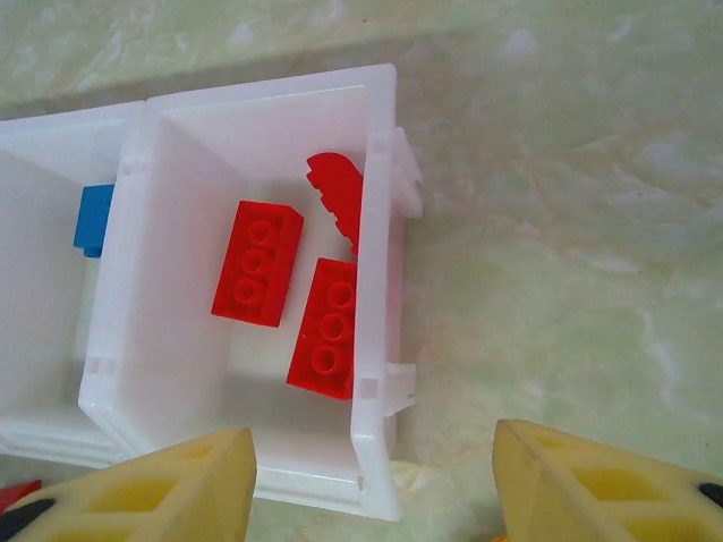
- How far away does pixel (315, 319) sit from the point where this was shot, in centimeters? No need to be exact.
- 22 cm
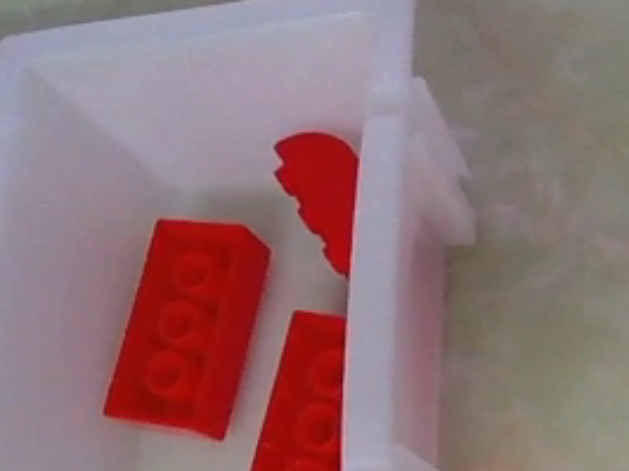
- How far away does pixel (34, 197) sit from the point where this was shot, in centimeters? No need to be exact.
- 27 cm
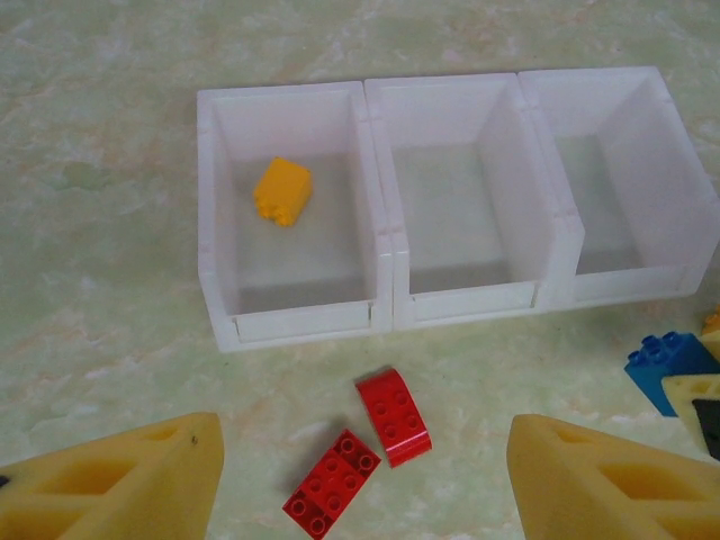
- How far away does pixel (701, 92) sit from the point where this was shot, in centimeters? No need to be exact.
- 46 cm
